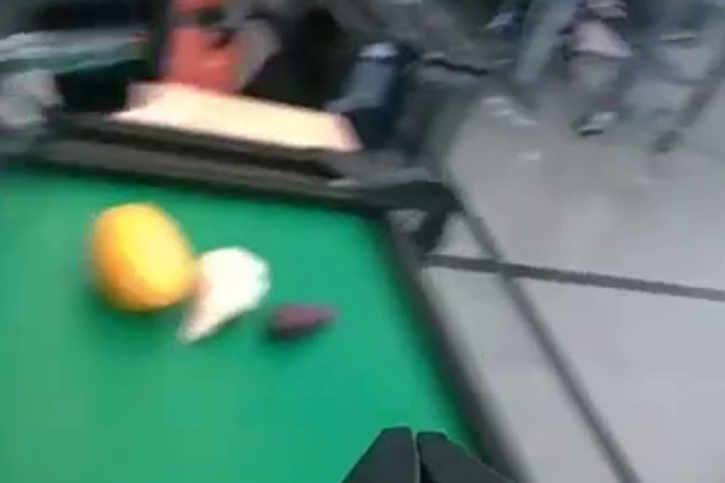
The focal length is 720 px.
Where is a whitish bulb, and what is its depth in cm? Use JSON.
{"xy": [231, 290], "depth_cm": 46.7}
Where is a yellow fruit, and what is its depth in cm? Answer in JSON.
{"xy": [143, 255], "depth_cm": 43.9}
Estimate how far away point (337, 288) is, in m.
0.558
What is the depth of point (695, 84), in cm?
368.6
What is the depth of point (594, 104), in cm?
390.1
